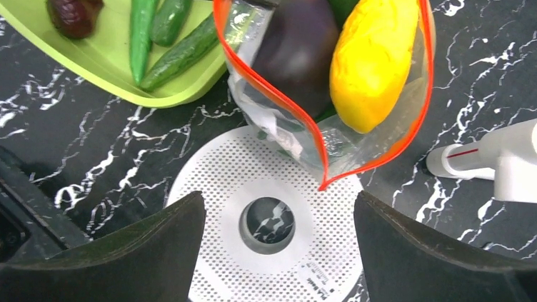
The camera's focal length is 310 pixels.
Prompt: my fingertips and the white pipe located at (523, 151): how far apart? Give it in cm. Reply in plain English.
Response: Measured at the fingertips, my distance to the white pipe located at (523, 151) is 18 cm.

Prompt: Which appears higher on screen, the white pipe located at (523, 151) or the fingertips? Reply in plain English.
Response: The white pipe located at (523, 151) is higher in the shot.

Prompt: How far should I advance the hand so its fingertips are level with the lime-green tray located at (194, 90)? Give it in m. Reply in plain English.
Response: Ignoring sideways offset, the lime-green tray located at (194, 90) is ahead of the fingertips along the gripper's axis by 0.16 m.

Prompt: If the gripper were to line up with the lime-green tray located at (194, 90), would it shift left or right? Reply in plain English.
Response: The side of the gripper that the lime-green tray located at (194, 90) is on is the left.

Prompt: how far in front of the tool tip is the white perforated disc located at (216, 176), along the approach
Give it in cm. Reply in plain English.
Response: Counting only the direction the gripper points, the white perforated disc located at (216, 176) is ahead of the jaw tips by 10 cm.

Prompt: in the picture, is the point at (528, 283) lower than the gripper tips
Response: Yes.

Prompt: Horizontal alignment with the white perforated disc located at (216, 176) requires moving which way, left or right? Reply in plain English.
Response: With the gripper as reference, the white perforated disc located at (216, 176) sits to the left.

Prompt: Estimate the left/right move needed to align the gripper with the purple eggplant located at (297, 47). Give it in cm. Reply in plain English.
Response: The TCP must translate sideways to align with the purple eggplant located at (297, 47), by 2 cm to the right.

